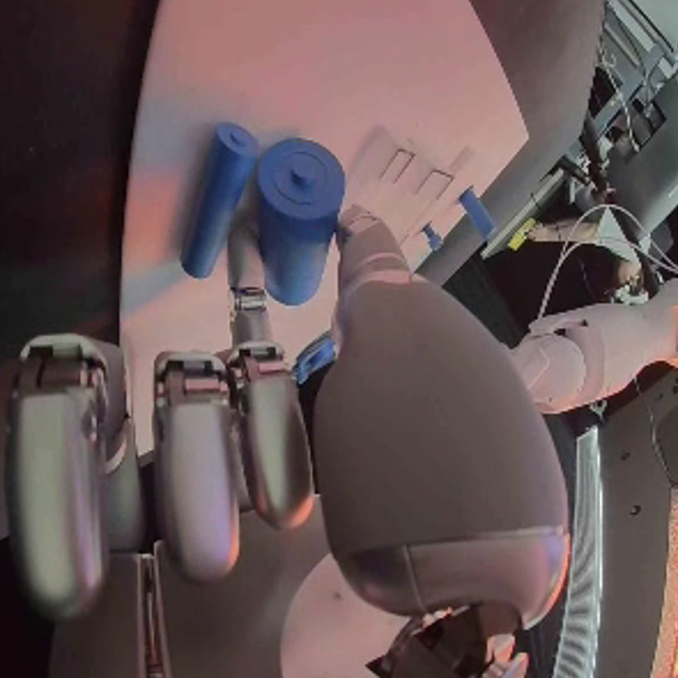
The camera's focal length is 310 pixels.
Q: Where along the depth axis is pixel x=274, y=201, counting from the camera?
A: ~10.3 centimetres.
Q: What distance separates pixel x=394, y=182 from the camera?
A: ~15.9 centimetres.
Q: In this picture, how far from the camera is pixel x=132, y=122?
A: ~6.8 centimetres.
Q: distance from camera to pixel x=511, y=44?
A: ~14.3 centimetres.
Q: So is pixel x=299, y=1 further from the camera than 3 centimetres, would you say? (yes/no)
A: Yes.
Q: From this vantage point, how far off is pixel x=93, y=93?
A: ~5.3 centimetres.
